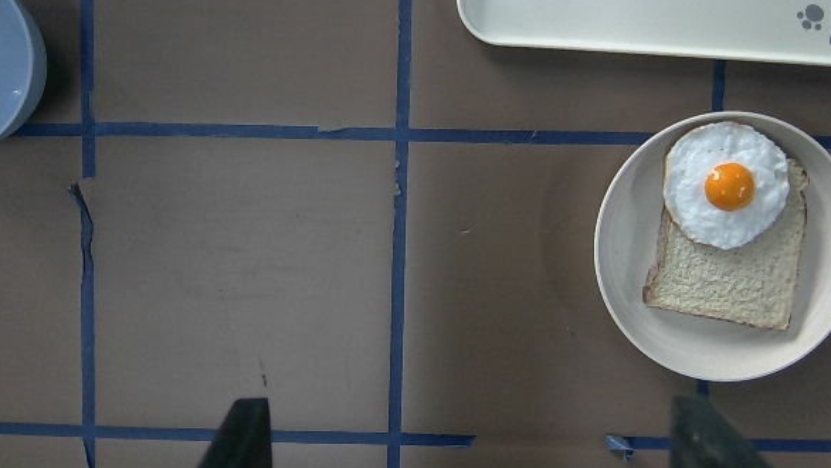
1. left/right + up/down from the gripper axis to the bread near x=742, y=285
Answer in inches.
Right: 9.2 inches, then down: 2.3 inches.
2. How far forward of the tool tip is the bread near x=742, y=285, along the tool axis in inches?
Roughly 12.9 inches.
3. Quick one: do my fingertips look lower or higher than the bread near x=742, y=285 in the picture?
Lower.
